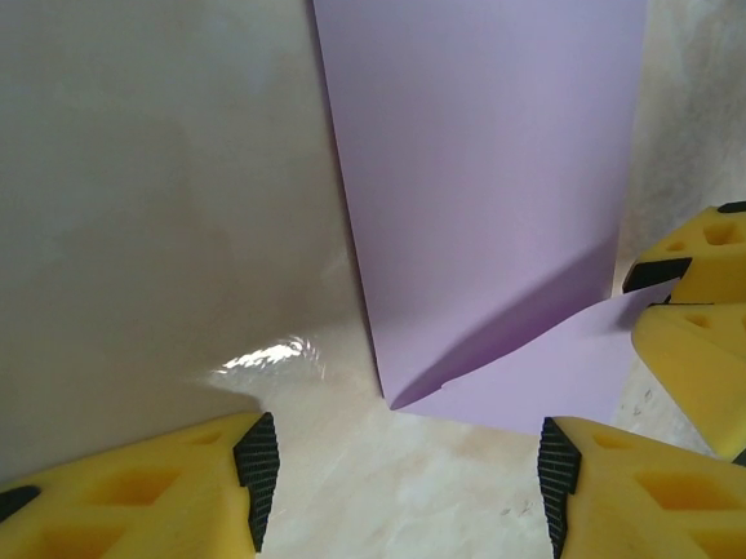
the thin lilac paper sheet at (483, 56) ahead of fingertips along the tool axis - 0.044 metres.
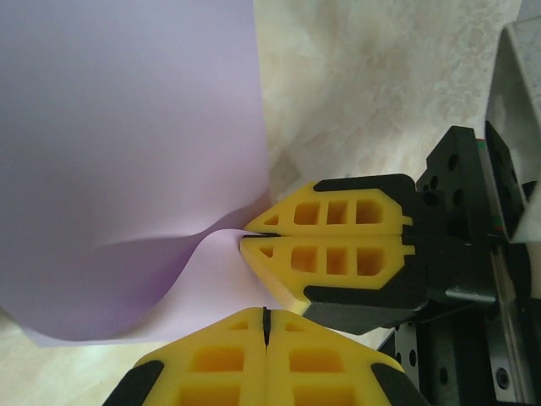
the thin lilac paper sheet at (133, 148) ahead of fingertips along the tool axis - 0.027 metres.
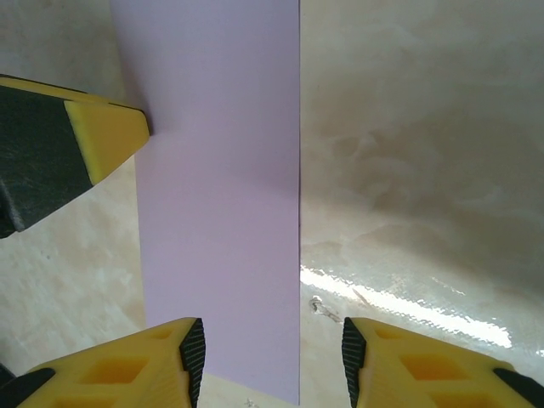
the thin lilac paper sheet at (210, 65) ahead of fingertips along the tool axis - 0.085 metres.
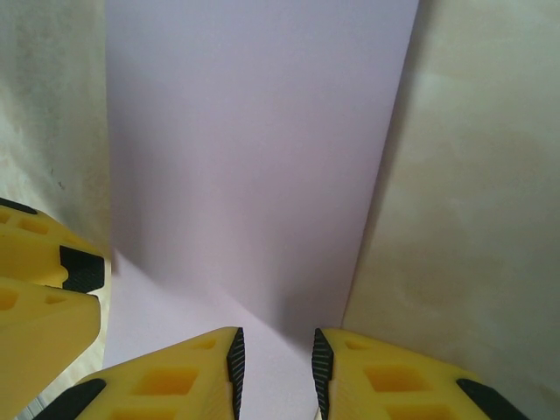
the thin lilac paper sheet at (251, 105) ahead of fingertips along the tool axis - 0.025 metres.
